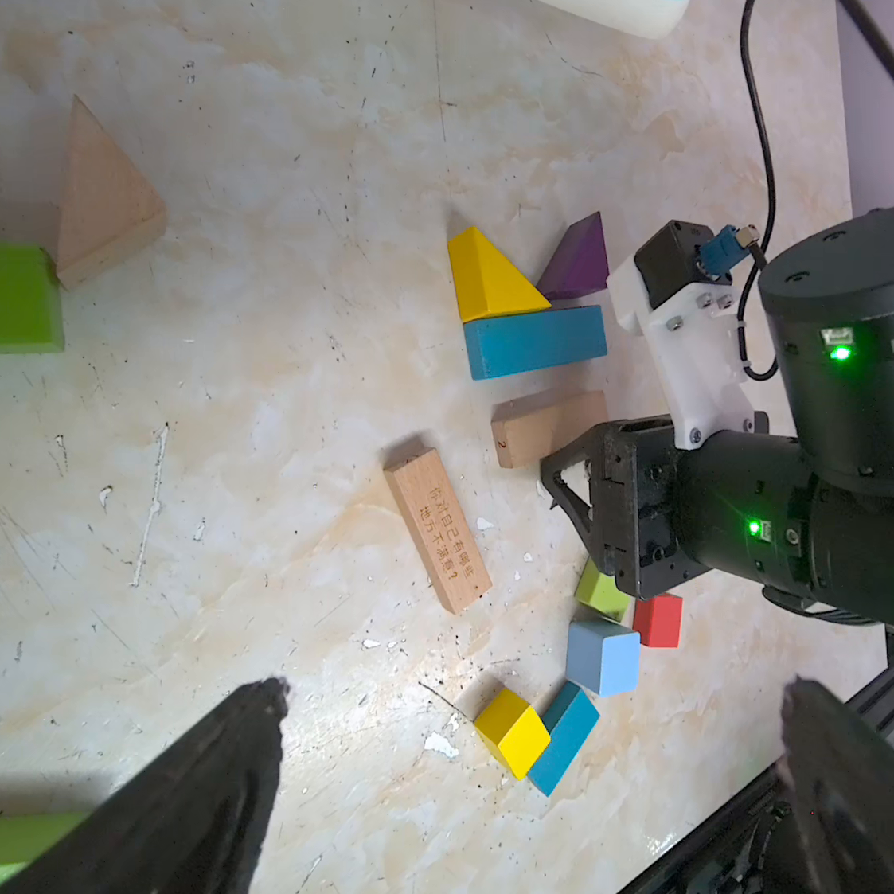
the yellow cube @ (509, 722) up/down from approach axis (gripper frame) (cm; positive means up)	-17
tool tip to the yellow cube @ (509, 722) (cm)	20
